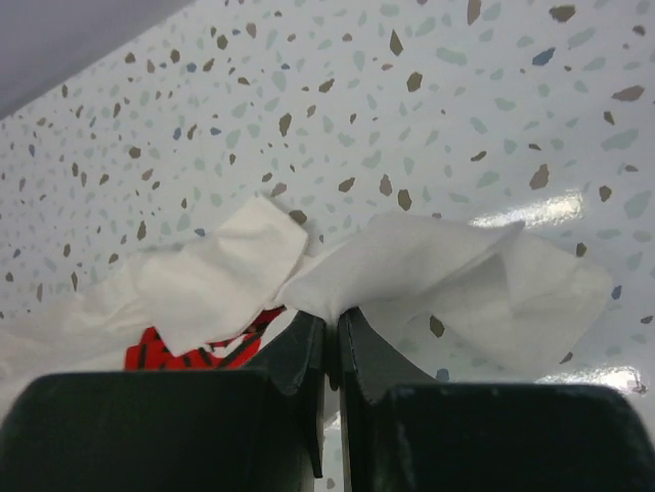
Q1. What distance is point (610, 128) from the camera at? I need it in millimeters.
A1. 319 millimeters

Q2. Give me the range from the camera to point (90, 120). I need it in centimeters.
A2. 54.4 centimeters

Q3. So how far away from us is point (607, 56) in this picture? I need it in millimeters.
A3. 322 millimeters

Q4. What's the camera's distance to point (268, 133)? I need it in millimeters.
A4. 437 millimeters

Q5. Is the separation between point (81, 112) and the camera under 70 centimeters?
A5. yes

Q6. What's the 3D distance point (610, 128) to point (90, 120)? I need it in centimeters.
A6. 60.5 centimeters

